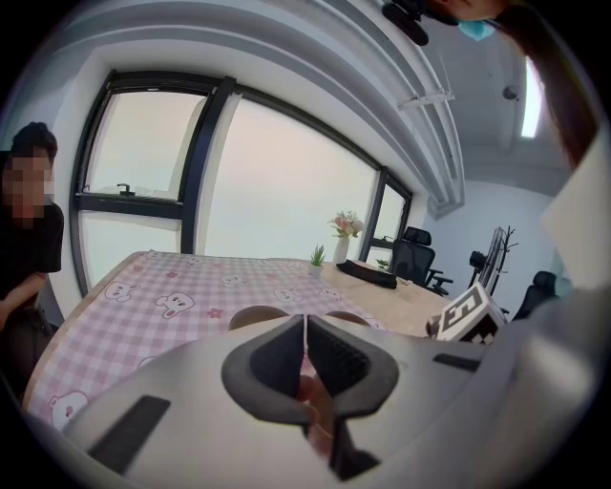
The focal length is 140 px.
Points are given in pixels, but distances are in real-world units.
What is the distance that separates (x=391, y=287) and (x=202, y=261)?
0.882 m

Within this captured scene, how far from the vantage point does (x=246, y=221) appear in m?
0.976

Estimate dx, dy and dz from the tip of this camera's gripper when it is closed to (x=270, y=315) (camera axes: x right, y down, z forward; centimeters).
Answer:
(-7.8, 9.0, 15.8)

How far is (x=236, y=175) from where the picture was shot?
856 mm

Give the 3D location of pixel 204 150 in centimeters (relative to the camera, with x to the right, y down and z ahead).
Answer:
(-57.3, -53.4, 63.3)

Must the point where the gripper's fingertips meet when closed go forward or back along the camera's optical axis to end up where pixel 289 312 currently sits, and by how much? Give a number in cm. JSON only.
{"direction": "forward", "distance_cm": 23.5}

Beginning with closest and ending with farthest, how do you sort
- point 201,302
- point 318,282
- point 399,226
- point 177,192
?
point 201,302, point 318,282, point 177,192, point 399,226

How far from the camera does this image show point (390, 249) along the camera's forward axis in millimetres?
2031

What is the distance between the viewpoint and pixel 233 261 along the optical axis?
0.574 meters

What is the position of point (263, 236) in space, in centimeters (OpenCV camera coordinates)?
(-32.3, -6.1, 106.3)

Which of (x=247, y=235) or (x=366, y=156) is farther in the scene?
(x=366, y=156)

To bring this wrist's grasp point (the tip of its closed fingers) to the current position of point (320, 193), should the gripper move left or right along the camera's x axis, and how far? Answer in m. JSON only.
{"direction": "right", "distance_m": 0.118}

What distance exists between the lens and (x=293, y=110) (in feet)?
2.723

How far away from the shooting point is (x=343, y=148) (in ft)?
3.904

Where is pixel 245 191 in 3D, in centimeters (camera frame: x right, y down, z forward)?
(-41.2, -36.4, 91.7)

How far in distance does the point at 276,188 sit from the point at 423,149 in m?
1.613

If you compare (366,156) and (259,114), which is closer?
(259,114)

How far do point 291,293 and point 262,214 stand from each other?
0.740 meters

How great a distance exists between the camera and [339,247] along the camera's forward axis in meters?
0.820

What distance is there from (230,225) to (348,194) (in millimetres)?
1120

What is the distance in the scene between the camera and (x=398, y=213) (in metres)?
1.927

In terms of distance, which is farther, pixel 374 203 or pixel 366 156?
pixel 374 203

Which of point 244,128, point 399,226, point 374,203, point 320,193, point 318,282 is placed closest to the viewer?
point 318,282

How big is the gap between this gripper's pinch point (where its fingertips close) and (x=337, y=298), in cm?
39.8

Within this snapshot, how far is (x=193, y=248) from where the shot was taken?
0.755 metres

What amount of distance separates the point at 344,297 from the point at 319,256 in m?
0.217

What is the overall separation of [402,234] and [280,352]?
98.50 inches
